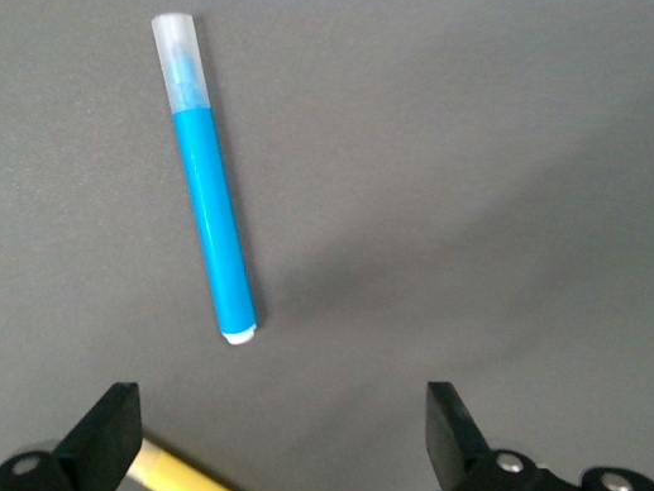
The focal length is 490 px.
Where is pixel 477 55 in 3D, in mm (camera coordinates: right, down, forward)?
(58, -74, 190)

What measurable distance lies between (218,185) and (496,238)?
0.384 ft

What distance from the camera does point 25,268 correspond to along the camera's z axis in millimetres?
204

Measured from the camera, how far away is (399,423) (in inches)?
9.02

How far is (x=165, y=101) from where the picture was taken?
189mm

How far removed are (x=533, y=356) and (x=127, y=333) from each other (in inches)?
7.10

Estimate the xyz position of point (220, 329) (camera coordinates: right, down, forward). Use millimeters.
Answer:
(-47, 37, 214)

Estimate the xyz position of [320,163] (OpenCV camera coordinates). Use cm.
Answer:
(-0.3, -3.3, 19.8)

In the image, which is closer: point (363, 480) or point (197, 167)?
point (197, 167)

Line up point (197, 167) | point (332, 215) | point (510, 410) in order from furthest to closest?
point (510, 410)
point (332, 215)
point (197, 167)

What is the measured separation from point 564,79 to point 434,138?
0.06 meters

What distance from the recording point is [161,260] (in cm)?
20.6

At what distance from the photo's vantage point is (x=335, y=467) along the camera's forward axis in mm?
234

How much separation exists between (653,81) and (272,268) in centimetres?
17.0

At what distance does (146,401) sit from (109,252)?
71 mm

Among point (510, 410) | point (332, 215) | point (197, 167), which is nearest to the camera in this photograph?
point (197, 167)

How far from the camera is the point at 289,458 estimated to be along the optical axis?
0.760ft

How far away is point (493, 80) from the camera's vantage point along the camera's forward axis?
0.631 feet

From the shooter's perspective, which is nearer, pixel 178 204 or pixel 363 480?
pixel 178 204

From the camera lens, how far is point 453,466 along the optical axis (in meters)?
0.12

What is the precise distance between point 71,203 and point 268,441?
0.452 ft

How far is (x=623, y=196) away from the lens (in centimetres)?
20.6

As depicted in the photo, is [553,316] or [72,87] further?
[553,316]
